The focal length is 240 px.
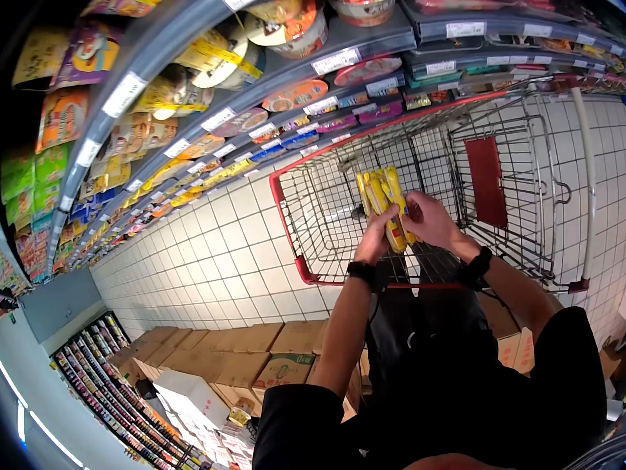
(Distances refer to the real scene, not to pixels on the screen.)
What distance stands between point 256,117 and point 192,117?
227 mm

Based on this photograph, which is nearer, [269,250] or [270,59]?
[270,59]

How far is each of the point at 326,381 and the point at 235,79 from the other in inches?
22.97

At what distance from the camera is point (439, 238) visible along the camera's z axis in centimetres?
41.6

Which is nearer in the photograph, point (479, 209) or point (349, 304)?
point (349, 304)

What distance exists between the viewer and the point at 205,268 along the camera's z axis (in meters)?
1.963

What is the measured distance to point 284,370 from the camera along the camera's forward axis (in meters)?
1.329

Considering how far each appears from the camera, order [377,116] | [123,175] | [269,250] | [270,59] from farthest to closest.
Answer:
[269,250] > [377,116] > [123,175] > [270,59]

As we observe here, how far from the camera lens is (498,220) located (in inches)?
22.16

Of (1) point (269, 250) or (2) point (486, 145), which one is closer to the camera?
(2) point (486, 145)

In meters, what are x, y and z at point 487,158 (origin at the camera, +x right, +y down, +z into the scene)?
(0.490, -0.220, 0.532)

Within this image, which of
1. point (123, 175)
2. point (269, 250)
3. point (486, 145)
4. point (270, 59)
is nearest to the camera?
point (270, 59)

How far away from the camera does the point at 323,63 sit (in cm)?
40.4

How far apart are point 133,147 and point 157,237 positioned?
6.506 ft

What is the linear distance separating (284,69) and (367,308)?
54.0 centimetres

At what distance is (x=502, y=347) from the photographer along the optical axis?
93.0cm

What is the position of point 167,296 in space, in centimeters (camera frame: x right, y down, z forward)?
(-160.7, 65.9, 224.3)

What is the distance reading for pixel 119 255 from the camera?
2.395m

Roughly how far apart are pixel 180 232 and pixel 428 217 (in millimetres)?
2051

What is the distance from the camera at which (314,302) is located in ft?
5.623

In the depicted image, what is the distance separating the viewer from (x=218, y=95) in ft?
1.548

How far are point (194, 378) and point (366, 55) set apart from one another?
190.1cm

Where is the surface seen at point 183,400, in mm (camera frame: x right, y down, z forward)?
(-902, 1106, 1178)
